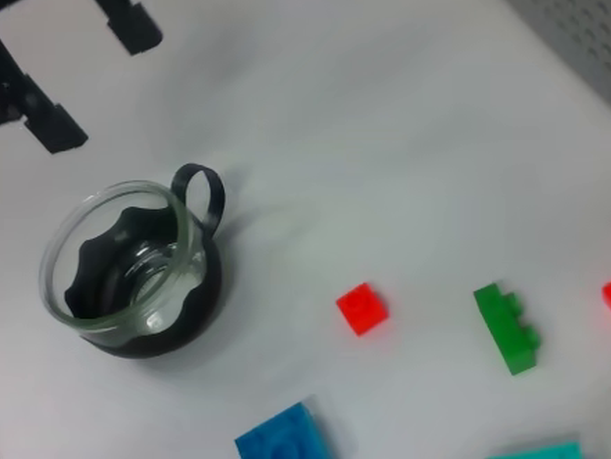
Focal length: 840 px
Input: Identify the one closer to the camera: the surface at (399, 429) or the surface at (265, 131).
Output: the surface at (399, 429)
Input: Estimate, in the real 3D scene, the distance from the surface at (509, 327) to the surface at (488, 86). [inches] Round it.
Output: about 5 in
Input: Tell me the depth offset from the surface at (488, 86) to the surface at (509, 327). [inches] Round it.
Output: about -3 in
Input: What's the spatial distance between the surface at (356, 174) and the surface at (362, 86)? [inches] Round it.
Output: about 2 in
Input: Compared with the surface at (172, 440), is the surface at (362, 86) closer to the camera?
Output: no
